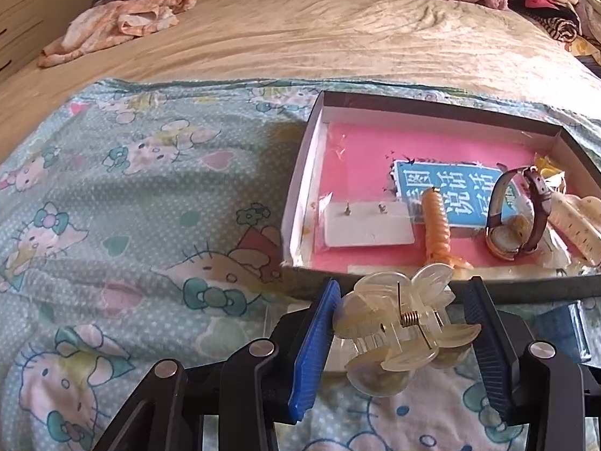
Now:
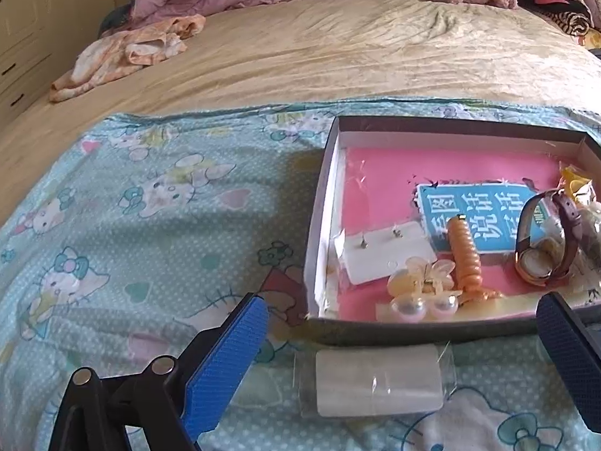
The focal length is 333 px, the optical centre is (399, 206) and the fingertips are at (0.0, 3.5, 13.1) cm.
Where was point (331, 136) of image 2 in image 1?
[315, 109]
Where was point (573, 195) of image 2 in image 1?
[544, 179]
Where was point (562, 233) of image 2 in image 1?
[532, 211]
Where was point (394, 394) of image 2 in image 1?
[361, 351]
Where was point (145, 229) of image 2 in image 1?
[128, 185]
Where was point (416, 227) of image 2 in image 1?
[392, 198]
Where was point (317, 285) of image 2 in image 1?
[292, 241]
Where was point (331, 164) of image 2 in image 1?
[313, 135]
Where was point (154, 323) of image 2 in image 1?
[130, 274]
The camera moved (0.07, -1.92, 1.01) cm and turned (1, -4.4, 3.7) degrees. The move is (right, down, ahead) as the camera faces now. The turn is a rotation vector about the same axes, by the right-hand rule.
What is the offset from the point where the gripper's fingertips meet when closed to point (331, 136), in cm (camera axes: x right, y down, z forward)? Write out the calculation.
Match in image 1: (315, 109)
Lens distortion: too large to triangulate
Estimated depth ≈ 30.4 cm
Right of the camera ≈ -6.4 cm
Down from the camera ≈ -6.6 cm
Offset = (right, down, depth) - fingertips = (-6.4, -6.6, 30.4) - (0.0, 3.5, 13.1) = (-6.4, -10.1, 17.3) cm
Between the fingers? no
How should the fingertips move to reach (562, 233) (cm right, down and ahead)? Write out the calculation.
Match in image 1: (532, 211)
Lens distortion: too large to triangulate
Estimated depth ≈ 24.1 cm
Right of the camera ≈ 12.9 cm
Down from the camera ≈ 2.1 cm
Offset = (right, down, depth) - fingertips = (12.9, 2.1, 24.1) - (0.0, 3.5, 13.1) = (12.9, -1.4, 11.0) cm
Between the fingers? no
